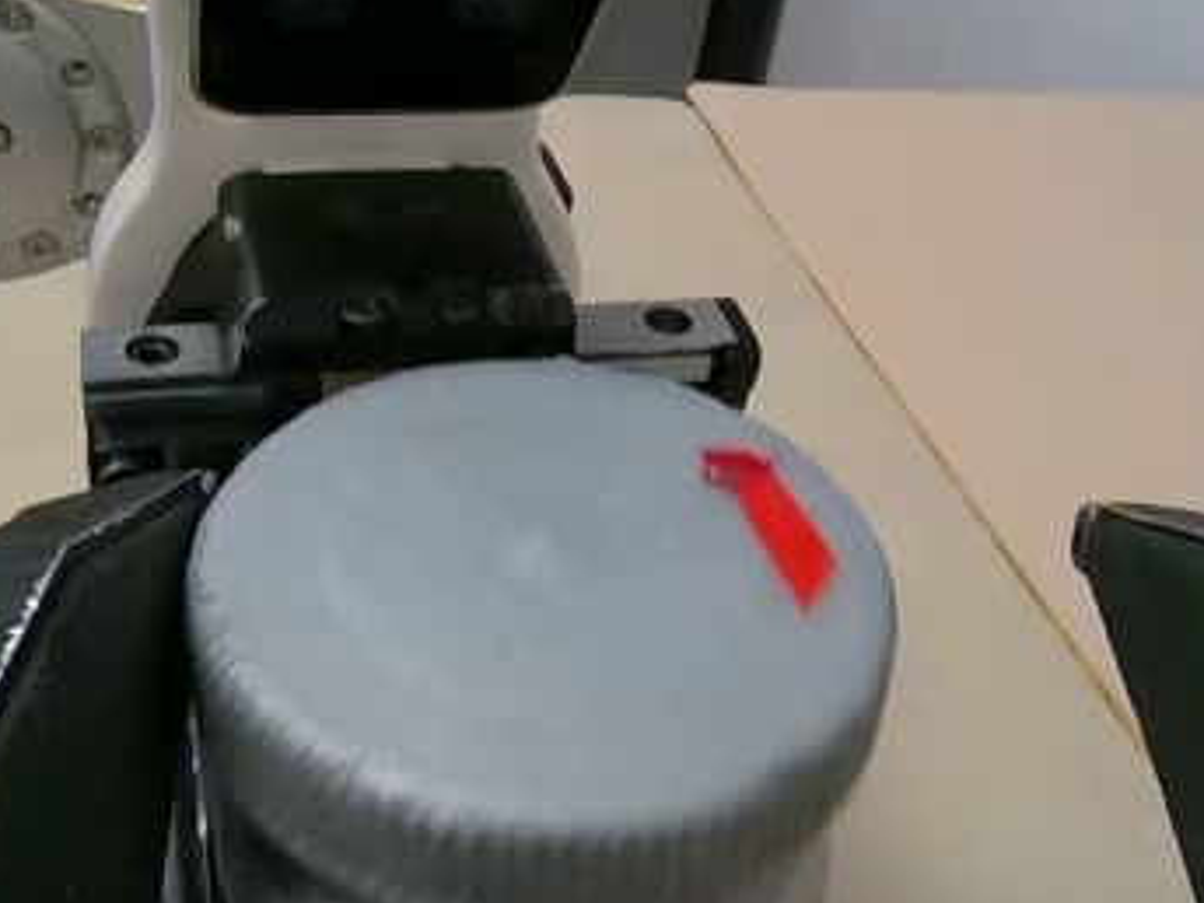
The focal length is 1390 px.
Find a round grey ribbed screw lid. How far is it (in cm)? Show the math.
Location: (519, 673)
Edge pixels: (194, 642), (890, 642)
Apparent size = 890 - 194 = 696 px
Physical size: about 4.5 cm
Distance = focal length * physical size / apparent size = 1390 * 4.5 / 696 = 9.0 cm
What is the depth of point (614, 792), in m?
0.08
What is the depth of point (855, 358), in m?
0.52
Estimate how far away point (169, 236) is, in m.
0.16
